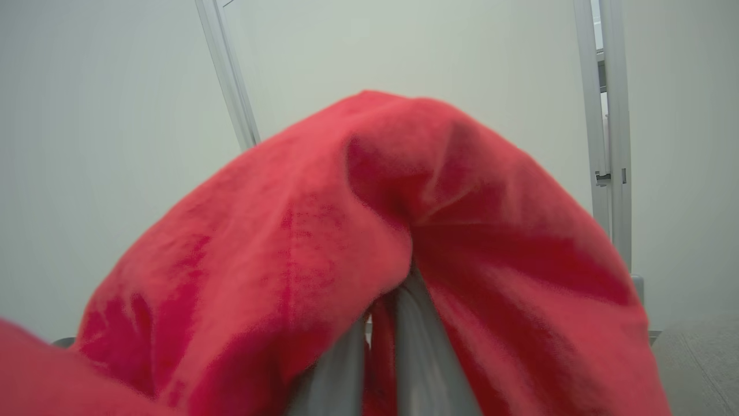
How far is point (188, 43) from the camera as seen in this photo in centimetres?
81.5

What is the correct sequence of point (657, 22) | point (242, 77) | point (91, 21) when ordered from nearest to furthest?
point (657, 22) → point (91, 21) → point (242, 77)

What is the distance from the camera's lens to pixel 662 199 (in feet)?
1.988

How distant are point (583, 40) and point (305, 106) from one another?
74.3 centimetres

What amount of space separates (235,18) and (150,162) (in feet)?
1.828

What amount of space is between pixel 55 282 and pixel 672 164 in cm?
165.8

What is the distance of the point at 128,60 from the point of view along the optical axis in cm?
70.1

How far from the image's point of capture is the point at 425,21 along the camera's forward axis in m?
0.719

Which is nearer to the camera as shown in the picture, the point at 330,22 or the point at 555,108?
the point at 555,108

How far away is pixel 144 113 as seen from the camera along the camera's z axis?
732 mm

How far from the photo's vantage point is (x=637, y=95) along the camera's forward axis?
22.96 inches

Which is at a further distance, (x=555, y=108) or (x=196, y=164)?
(x=196, y=164)

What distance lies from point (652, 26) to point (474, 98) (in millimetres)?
369

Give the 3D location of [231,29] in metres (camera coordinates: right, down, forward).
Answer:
(-0.462, -0.602, 0.947)

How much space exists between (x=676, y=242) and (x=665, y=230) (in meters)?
0.037

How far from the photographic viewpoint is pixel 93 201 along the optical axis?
0.785 metres

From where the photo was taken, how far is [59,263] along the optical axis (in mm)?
807

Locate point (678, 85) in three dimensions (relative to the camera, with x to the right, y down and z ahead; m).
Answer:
(0.639, -0.248, 0.547)

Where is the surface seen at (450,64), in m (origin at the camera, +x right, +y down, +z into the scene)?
(0.210, -0.363, 0.722)

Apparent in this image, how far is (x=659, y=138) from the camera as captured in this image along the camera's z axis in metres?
0.583

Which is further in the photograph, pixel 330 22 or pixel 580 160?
pixel 330 22

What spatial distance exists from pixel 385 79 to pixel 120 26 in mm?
691

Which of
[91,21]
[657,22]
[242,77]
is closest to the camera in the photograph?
[657,22]
